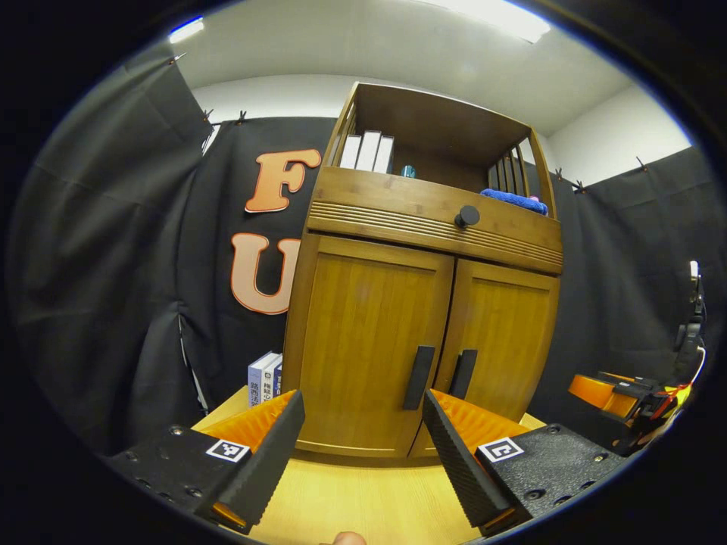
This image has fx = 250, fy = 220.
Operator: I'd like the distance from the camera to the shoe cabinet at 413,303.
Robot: 0.417 m
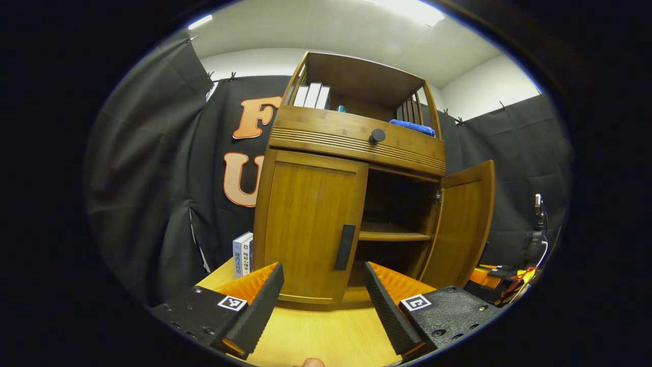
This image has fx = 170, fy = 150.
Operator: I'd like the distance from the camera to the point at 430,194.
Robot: 0.488 m
